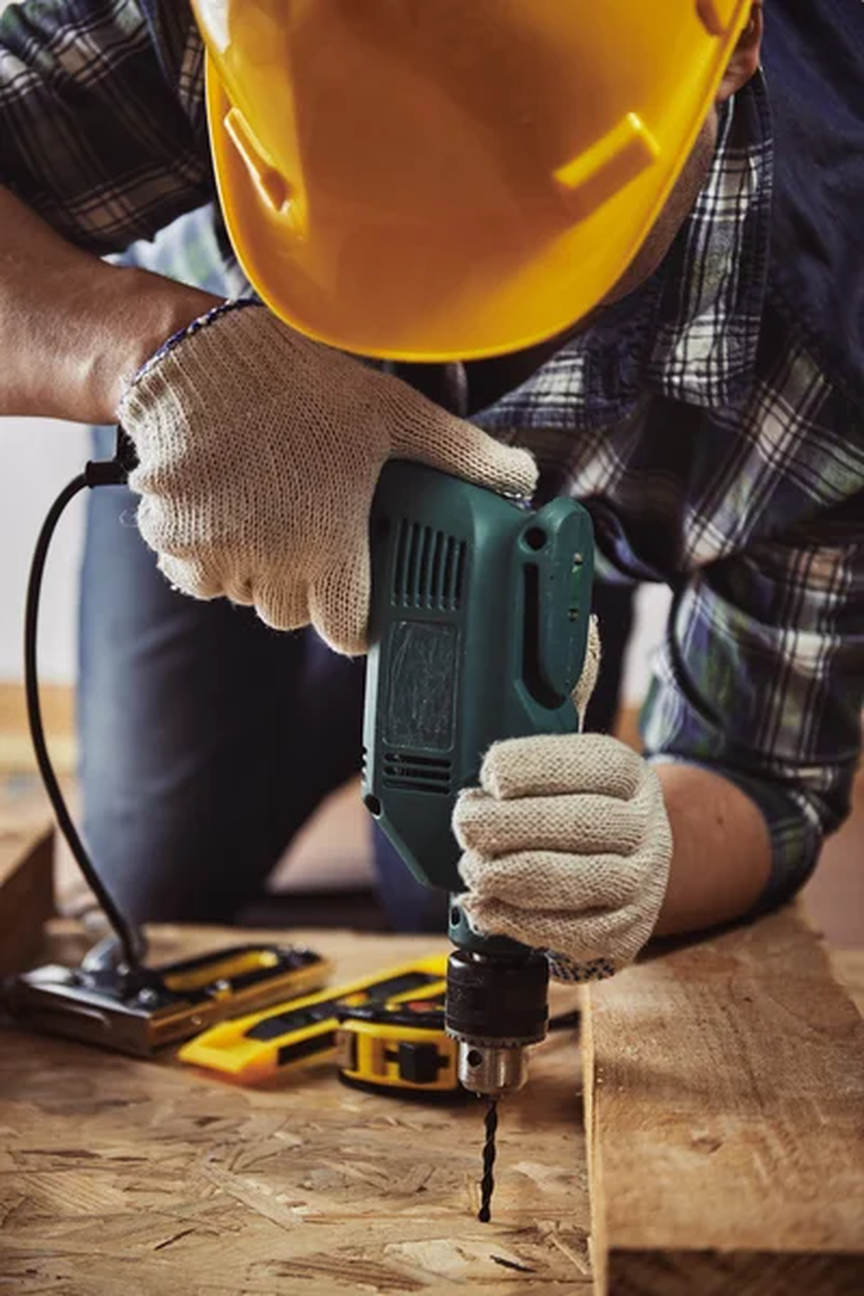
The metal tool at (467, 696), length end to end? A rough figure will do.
Approx. 247 millimetres

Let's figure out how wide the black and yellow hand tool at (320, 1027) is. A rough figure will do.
Approx. 41 millimetres

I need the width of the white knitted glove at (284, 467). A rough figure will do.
Approx. 115 millimetres

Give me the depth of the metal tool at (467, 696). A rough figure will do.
Approx. 988 millimetres

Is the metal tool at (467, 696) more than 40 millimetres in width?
Yes

